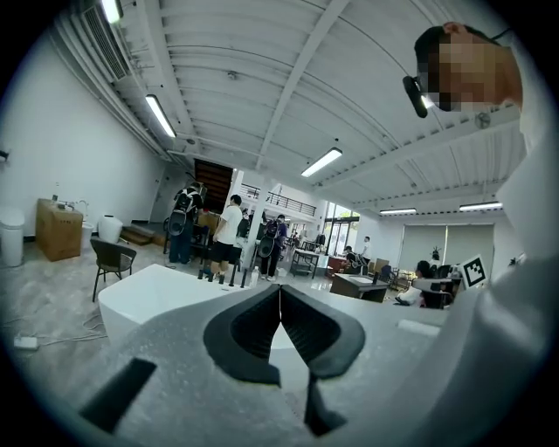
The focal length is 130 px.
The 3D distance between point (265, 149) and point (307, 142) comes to 0.83 m.
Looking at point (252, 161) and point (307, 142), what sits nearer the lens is point (307, 142).
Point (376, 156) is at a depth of 1.93 m.
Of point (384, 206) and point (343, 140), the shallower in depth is point (343, 140).
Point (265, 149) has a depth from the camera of 2.44 m.
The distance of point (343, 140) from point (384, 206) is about 2.82 m.
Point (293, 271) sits 3.72 m from the camera.
